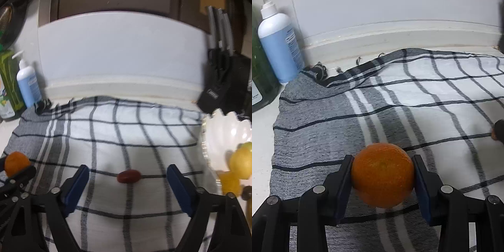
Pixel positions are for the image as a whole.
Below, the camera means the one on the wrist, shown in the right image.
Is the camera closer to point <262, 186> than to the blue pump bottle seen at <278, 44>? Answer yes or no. yes
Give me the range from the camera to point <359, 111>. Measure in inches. about 8 in
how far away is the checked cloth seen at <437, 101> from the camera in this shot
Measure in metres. about 0.22 m
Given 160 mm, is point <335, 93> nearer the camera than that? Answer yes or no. no
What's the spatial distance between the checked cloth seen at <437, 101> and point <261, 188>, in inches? about 10 in
